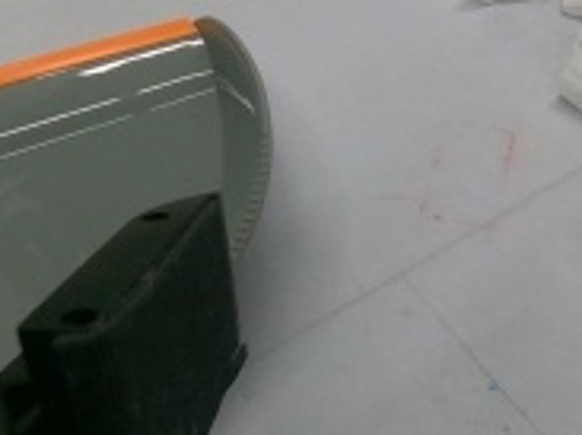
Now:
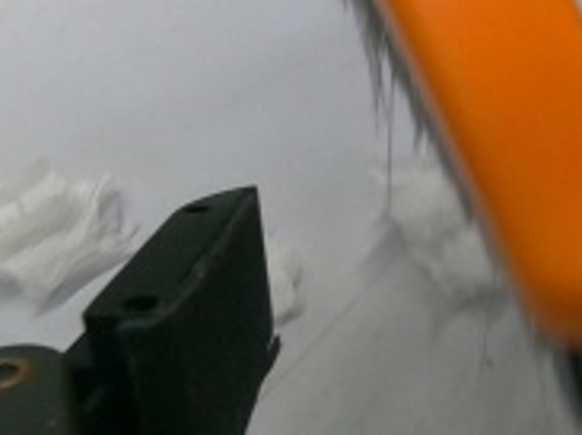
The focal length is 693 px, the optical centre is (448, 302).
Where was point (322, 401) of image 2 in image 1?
out of view
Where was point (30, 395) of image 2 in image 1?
on the gripper
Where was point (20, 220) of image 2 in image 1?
out of view
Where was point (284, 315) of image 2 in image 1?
out of view
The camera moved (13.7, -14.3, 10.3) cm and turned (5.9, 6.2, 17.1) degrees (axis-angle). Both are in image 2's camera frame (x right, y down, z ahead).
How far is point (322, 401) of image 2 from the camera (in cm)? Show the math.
In image 1: out of view, so can't triangulate
Estimated depth ≈ 19.7 cm
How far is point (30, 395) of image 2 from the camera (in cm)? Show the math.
In image 1: it moves with the camera, so can't triangulate
Estimated depth ≈ 7.3 cm
